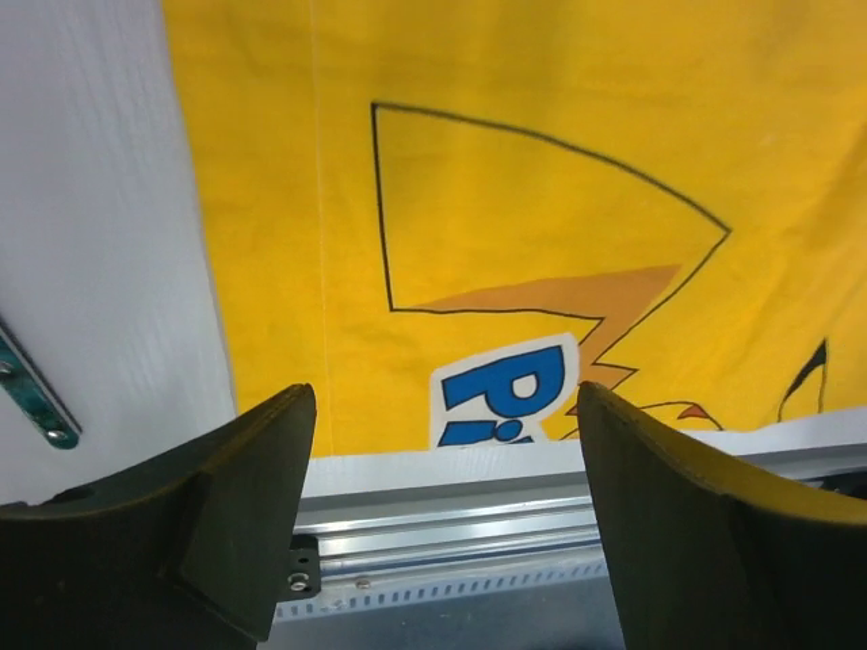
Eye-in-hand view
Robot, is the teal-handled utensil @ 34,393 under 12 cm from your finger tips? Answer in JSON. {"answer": false}
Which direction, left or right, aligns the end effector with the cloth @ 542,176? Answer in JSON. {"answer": "right"}
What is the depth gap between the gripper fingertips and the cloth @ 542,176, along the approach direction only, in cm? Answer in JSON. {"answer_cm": 9.0}
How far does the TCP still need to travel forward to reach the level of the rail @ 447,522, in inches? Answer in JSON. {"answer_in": 2.0}
